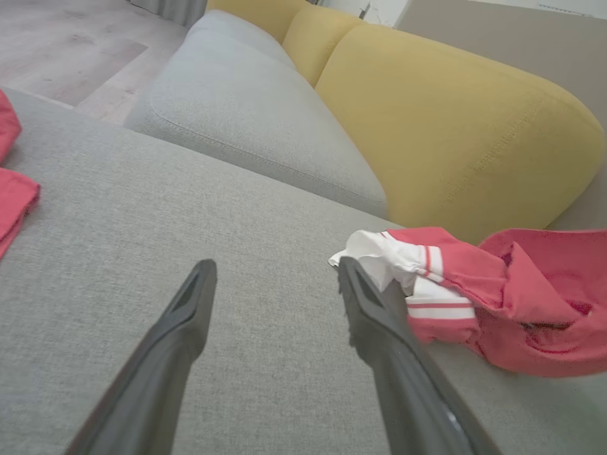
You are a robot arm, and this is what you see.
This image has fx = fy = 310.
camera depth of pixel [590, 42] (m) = 0.805
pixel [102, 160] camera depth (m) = 0.263
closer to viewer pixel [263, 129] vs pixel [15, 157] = pixel [15, 157]
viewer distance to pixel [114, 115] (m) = 1.082
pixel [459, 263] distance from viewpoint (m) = 0.271
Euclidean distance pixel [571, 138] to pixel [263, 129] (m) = 0.571
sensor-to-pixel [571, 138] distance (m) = 0.601
